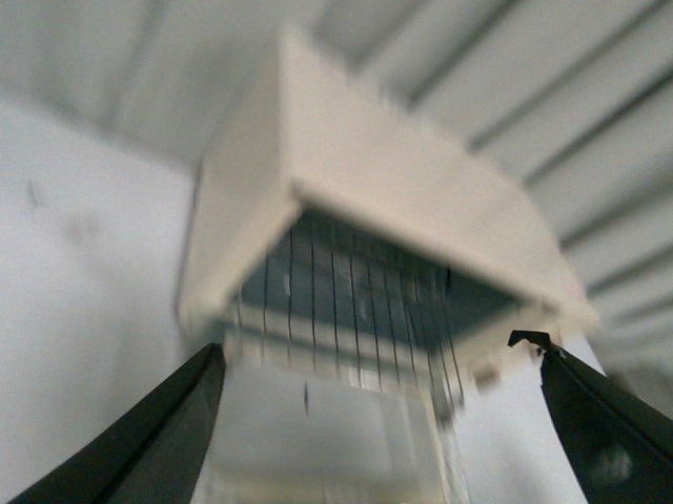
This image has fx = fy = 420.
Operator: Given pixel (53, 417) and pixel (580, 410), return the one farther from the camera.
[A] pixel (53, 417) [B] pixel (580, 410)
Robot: [A]
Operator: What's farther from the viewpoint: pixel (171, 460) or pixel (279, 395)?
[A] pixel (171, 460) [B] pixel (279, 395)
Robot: [B]
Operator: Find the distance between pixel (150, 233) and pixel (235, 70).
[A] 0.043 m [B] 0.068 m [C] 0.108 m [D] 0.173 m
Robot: [D]
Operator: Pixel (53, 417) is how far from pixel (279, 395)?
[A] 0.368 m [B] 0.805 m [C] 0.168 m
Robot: [C]
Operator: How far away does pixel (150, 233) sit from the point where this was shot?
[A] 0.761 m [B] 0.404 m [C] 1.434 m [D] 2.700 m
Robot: [B]
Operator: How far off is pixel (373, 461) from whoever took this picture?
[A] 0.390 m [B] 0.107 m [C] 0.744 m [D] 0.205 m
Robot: [A]
